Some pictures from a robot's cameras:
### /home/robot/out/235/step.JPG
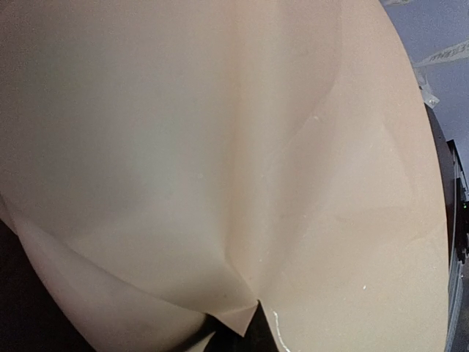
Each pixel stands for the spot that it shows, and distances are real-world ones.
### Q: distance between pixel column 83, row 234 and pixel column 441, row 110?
approx. 691 millimetres

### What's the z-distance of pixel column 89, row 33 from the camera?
approx. 87 millimetres

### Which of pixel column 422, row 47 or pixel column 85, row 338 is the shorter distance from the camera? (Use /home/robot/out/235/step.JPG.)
pixel column 85, row 338

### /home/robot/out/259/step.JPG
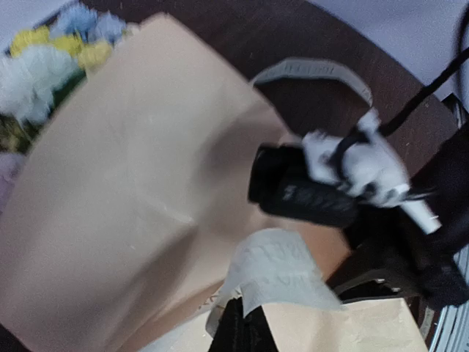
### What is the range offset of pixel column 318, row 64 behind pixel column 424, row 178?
approx. 177 millimetres

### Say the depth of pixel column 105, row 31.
approx. 193 millimetres

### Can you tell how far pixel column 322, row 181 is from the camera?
approx. 94 millimetres

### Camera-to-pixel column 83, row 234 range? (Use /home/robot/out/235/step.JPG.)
approx. 76 millimetres

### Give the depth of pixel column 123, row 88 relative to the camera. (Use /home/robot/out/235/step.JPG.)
approx. 93 millimetres

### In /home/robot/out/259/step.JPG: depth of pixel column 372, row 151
approx. 94 millimetres

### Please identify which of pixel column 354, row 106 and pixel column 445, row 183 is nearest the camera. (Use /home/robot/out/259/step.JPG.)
pixel column 445, row 183

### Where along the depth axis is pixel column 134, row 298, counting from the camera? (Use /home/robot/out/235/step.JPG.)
approx. 80 millimetres

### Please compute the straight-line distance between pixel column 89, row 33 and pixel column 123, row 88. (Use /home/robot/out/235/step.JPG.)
approx. 38 millimetres

